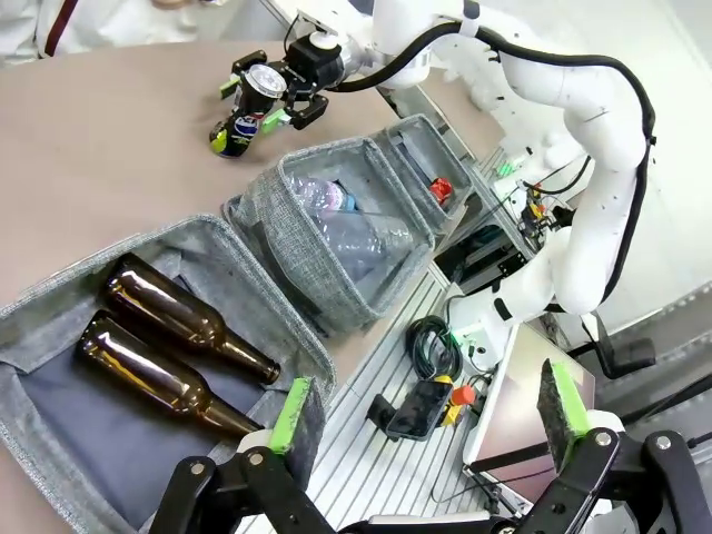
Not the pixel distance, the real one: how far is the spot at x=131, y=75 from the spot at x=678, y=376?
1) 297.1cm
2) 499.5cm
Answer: 1)
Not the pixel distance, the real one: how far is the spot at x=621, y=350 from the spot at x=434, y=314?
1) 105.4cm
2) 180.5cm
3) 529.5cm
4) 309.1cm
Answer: 2)
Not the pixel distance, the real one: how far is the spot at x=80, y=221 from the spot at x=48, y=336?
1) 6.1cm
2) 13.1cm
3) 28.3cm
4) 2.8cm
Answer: 2)
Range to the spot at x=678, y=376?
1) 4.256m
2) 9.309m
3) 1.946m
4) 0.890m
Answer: 3)
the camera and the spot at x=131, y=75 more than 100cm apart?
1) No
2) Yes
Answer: 1)
